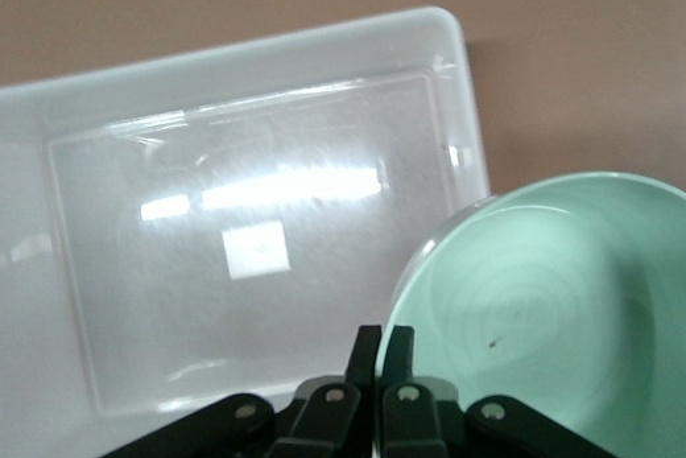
- front-most of the box, the white sticker: the box
- required jaw opening for the white sticker: 44 millimeters
- measured depth of the bowl: 192 millimeters
